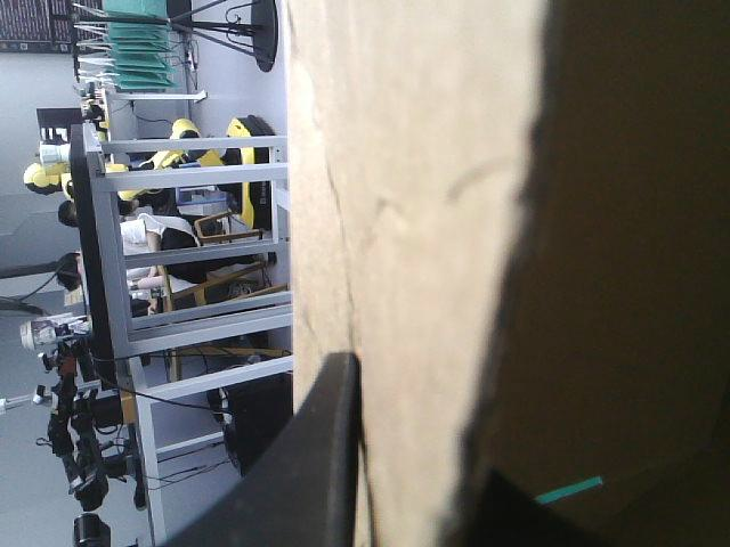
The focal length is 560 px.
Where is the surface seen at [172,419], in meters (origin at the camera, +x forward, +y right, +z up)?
(3.213, -1.063, -0.991)

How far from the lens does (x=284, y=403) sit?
2.88 metres

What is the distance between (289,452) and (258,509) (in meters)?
0.01

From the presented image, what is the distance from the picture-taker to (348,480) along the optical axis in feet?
0.25

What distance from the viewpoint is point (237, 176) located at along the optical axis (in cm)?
212.5

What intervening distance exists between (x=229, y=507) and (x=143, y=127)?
4777 millimetres

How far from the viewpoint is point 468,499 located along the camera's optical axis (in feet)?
0.22

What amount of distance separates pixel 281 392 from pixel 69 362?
39.88 inches

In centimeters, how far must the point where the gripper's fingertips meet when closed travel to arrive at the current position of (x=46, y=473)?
394.6

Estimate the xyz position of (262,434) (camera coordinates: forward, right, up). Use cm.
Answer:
(286.7, -49.5, -96.2)

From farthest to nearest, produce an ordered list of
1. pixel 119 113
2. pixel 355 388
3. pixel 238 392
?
pixel 119 113, pixel 238 392, pixel 355 388

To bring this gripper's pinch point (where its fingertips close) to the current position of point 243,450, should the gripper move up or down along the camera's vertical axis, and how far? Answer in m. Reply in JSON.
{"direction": "down", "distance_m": 1.002}

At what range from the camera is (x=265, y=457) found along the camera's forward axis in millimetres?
79

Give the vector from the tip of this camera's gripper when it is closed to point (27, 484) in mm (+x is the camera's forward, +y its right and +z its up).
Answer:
(3170, -1923, -1357)

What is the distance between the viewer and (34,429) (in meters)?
3.47

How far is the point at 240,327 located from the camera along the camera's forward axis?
2.45m

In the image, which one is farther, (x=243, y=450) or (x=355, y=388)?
(x=243, y=450)

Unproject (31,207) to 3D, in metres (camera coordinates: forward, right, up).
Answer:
(4.332, -2.502, 0.284)

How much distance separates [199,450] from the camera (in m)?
3.22

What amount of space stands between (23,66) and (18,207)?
104.1cm

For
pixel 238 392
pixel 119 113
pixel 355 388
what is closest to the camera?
pixel 355 388

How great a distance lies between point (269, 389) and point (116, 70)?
90.96 inches

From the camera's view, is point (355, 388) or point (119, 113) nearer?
point (355, 388)

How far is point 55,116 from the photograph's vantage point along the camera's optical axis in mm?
4032

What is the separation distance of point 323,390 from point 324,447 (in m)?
0.02
